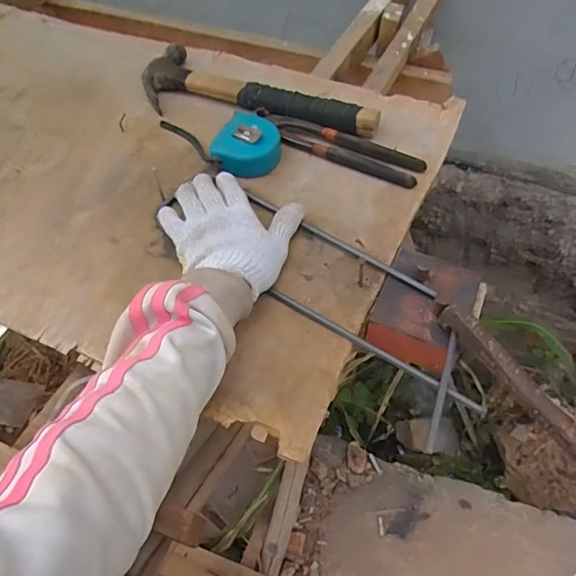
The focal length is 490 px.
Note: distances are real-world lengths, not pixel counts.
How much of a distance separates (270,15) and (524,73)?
2.143ft

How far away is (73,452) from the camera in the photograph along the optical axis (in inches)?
11.29

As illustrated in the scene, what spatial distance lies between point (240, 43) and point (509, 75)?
0.64 meters

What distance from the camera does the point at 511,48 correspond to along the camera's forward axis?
112.0cm

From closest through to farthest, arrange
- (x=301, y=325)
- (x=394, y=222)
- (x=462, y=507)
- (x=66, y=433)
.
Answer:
(x=66, y=433) → (x=301, y=325) → (x=394, y=222) → (x=462, y=507)

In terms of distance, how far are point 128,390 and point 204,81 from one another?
0.48m

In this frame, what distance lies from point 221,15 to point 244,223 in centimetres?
108.0

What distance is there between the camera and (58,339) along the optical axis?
47.8 centimetres

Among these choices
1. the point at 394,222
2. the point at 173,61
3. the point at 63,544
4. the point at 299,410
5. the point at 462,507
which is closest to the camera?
the point at 63,544

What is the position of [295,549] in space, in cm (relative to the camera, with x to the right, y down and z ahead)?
(1.9, 65.5, 121.9)

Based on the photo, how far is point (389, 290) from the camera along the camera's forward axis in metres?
0.50

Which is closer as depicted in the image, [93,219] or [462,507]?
[93,219]

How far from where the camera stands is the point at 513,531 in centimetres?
126.1

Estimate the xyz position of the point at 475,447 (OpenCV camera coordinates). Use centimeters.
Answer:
(67.5, 57.3, 175.4)

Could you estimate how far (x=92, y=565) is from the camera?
0.25m

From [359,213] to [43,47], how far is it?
57.9 centimetres

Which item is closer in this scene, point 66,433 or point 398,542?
point 66,433

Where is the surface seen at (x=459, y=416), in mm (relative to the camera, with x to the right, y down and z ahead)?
(611, 456, 1731)

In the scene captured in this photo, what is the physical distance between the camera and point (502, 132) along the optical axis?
1274 mm

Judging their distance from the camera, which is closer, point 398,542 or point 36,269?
point 36,269

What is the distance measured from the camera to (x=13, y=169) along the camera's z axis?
60.4 cm

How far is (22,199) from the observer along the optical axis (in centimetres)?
57.7

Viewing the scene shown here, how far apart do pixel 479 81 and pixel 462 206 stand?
1.139ft
